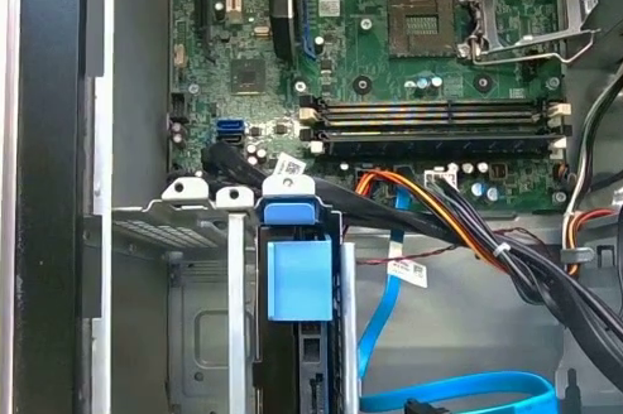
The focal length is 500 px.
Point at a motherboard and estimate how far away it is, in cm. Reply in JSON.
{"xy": [320, 62], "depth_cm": 31.3}
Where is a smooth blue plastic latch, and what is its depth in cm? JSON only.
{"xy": [301, 264], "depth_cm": 16.3}
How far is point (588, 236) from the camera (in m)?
0.278
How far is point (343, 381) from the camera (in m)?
0.173
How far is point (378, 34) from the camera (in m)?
0.314
